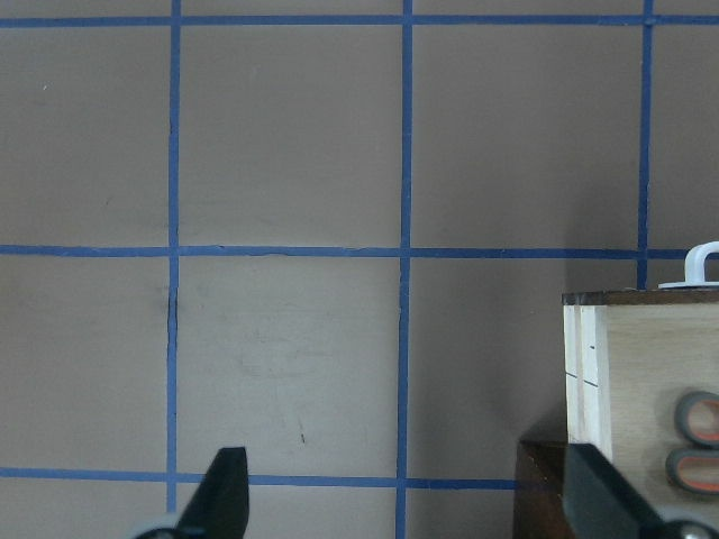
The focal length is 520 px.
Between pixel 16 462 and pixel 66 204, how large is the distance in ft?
0.918

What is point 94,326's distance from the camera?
0.546 meters

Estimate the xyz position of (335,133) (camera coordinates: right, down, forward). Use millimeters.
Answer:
(-30, -140, 537)

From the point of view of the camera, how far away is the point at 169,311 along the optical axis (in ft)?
1.785

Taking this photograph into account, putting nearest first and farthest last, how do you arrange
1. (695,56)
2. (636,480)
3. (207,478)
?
1. (207,478)
2. (636,480)
3. (695,56)

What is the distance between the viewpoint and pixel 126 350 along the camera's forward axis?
1.790 feet

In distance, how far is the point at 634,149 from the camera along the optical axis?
1.730 ft

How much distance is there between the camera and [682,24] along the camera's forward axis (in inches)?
20.66

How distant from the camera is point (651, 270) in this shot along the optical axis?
0.528 metres

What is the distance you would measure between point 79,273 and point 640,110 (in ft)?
1.985

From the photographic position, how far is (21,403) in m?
0.550

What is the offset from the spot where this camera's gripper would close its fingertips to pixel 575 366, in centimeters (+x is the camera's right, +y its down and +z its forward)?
(15.2, 1.8, 24.2)

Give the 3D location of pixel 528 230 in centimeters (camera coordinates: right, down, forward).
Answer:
(16.8, -3.9, 53.1)

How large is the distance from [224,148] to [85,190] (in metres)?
0.153

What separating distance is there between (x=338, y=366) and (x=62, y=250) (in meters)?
0.316

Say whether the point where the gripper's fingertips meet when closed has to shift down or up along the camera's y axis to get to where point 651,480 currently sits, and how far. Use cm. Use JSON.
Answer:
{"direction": "down", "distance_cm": 10.8}

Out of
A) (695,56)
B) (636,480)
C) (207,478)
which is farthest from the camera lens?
(695,56)

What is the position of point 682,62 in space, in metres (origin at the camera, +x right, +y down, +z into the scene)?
(0.323, -0.210, 0.525)

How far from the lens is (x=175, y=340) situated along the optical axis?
1.786 feet

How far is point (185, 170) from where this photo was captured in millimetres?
542

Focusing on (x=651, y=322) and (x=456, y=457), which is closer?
(x=651, y=322)

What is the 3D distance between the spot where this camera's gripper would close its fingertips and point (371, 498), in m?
0.420

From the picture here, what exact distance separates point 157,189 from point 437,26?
335 millimetres

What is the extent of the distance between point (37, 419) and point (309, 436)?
0.290m

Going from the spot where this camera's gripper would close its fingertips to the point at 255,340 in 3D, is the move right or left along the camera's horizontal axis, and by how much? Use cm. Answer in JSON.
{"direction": "left", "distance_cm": 12.5}

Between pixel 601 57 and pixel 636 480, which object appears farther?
pixel 601 57
